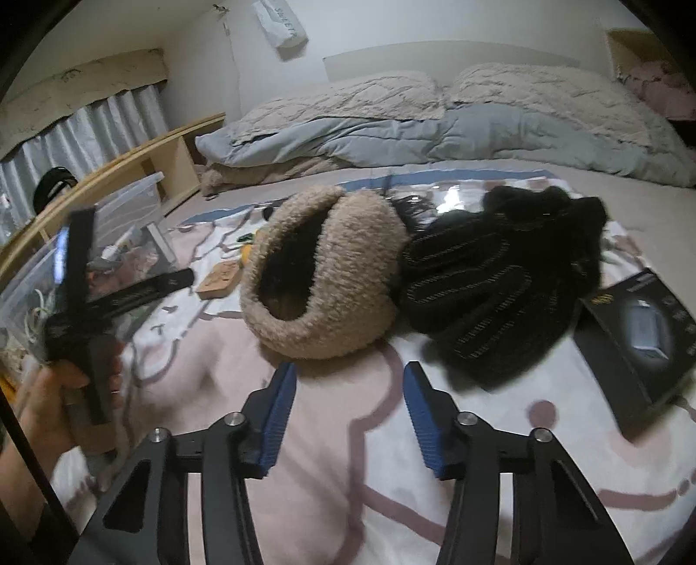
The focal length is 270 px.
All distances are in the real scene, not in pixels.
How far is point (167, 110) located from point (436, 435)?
171.6 cm

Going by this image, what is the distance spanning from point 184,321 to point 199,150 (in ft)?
2.323

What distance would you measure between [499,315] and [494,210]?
83mm

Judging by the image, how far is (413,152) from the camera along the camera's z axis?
0.600m

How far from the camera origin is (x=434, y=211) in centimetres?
32.1

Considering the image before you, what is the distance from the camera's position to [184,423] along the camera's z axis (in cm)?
17.8

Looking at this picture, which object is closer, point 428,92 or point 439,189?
point 439,189

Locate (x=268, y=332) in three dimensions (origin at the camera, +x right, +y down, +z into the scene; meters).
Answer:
(-0.059, 0.036, 0.191)

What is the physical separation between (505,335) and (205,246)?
525 mm

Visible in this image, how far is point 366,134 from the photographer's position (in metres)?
0.627

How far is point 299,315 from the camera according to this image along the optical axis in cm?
19.1

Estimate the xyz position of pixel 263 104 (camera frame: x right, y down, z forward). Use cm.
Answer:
(-29.4, -62.6, 75.6)

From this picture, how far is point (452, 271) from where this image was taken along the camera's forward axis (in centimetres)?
17.2

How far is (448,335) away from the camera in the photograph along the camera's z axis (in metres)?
0.154

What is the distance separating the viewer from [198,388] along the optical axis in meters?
0.209

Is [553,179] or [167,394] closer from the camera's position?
[167,394]

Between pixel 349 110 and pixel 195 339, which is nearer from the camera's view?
pixel 195 339

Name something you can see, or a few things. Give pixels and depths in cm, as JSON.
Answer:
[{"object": "fuzzy beige hat", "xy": [322, 278], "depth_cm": 17.5}]
